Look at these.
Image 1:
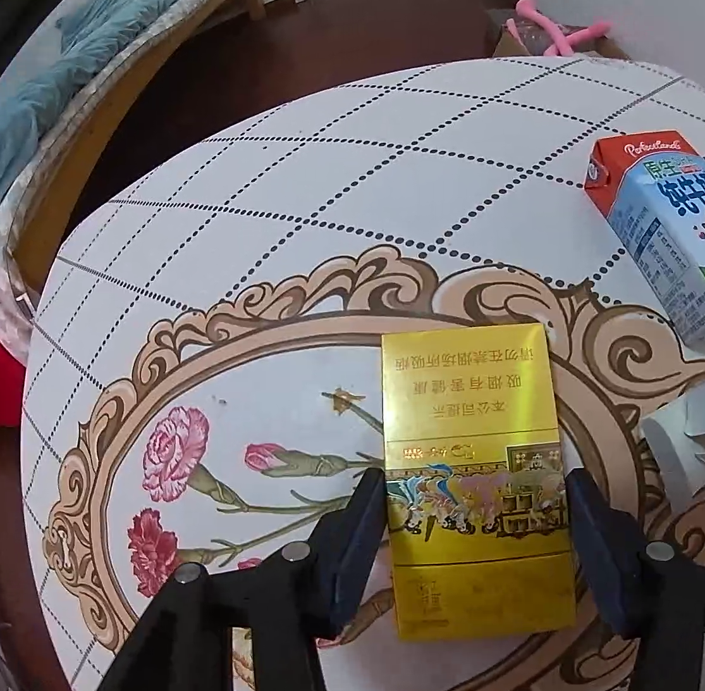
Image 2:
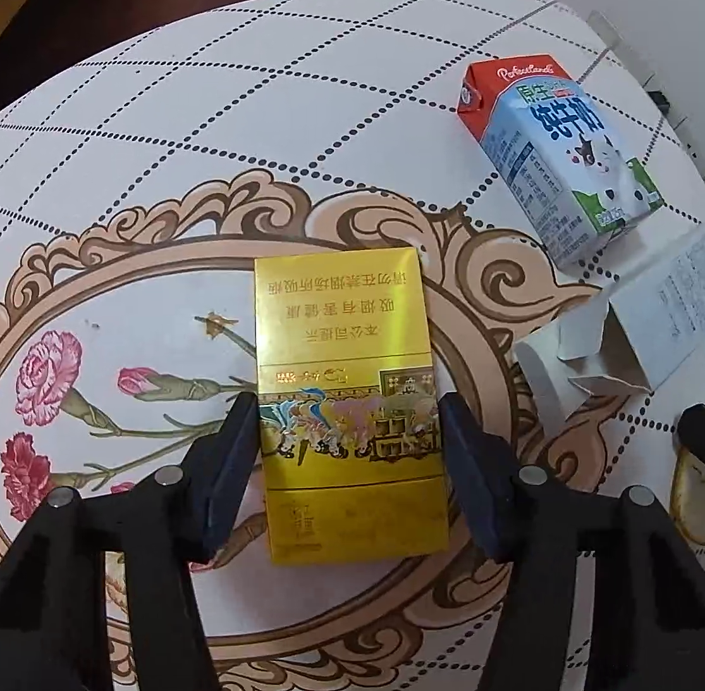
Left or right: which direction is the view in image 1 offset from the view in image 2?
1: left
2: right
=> 1
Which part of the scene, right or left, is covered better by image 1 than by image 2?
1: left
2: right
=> 1
